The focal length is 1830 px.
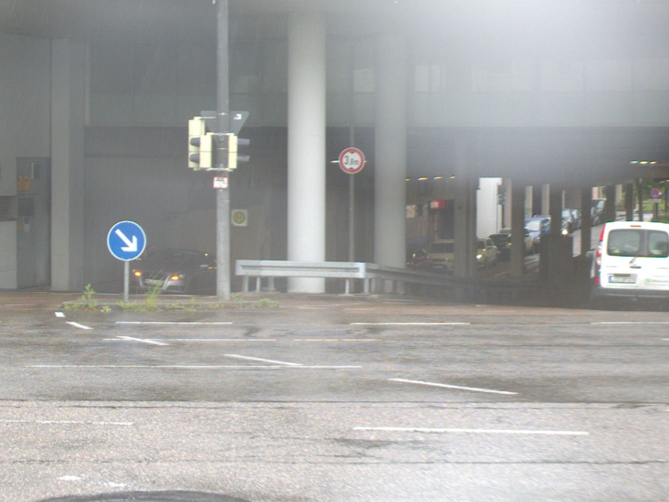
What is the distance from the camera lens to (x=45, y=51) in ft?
155

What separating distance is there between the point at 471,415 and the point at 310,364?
13.4ft

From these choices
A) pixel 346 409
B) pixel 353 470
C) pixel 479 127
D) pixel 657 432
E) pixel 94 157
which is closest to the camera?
pixel 353 470

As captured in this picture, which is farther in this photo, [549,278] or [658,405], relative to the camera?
[549,278]

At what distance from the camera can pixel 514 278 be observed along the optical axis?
58.0m

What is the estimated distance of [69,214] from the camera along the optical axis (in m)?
48.5

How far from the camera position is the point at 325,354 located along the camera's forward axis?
17.4 m

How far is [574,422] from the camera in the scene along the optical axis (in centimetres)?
1214

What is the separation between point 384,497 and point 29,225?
37904 millimetres

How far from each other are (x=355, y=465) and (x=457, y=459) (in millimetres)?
659

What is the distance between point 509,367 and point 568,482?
6.48m

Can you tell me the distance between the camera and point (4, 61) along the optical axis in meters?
44.8

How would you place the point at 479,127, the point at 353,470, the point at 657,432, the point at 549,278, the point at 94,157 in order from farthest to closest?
the point at 549,278
the point at 479,127
the point at 94,157
the point at 657,432
the point at 353,470

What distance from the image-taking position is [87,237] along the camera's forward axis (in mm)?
48553

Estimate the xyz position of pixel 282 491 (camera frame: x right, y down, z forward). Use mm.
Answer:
(-263, 1213, 9329)

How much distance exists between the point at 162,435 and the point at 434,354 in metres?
6.37

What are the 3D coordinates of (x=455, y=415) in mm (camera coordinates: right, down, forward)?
(822, 1102, 12456)

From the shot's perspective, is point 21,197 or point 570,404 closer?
point 570,404

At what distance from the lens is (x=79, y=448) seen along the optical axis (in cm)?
1105

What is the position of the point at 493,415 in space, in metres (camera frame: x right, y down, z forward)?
(1.08, 1.11, 12.49)

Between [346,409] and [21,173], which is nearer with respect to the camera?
[346,409]

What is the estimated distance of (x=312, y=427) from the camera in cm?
1199

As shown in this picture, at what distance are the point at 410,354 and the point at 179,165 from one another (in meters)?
40.1
